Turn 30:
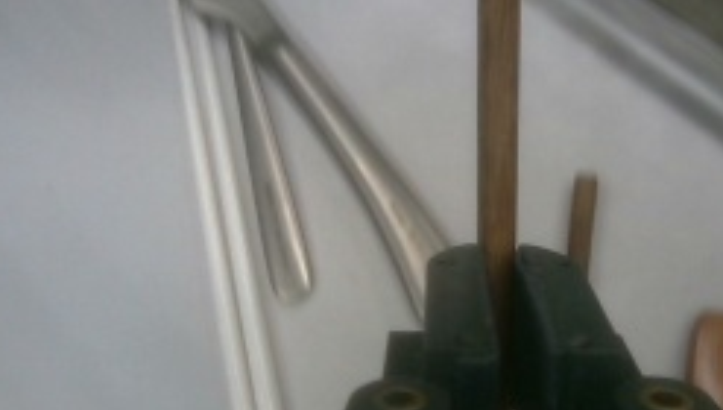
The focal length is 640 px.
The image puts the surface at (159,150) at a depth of 22.7 cm.
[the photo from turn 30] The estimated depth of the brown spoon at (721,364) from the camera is 15.3 cm.
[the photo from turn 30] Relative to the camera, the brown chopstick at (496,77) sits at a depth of 8.8 cm.
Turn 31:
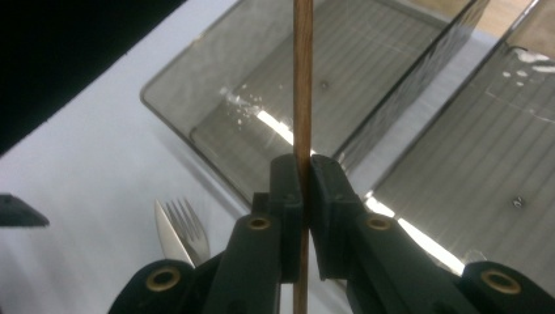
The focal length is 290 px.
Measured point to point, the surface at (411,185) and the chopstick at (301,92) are 17.5 cm apart.
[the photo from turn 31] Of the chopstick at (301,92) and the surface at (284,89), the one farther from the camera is the surface at (284,89).
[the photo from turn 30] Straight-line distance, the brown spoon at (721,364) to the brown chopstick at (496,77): 11.5 cm.
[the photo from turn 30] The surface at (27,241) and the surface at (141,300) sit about 5.0 cm from each other.
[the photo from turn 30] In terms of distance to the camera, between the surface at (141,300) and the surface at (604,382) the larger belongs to the surface at (141,300).
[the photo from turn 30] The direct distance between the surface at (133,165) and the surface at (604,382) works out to 19.3 cm.
